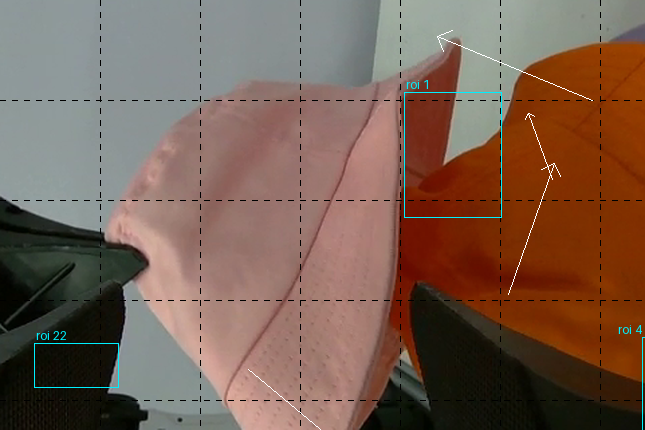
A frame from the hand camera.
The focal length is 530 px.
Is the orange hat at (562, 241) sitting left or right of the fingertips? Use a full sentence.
Compared with the jaws, the orange hat at (562, 241) is off to the right.
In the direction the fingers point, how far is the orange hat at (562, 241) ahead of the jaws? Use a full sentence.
Along the tool axis, the orange hat at (562, 241) sits beyond the tool tip by 40 mm.
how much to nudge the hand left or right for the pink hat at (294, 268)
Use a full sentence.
The lateral shift required before the jaws line up with the pink hat at (294, 268) is 10 mm to the right.
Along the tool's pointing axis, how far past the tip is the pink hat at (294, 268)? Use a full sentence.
The approach depth from the fingertips to the pink hat at (294, 268) is about 45 mm.
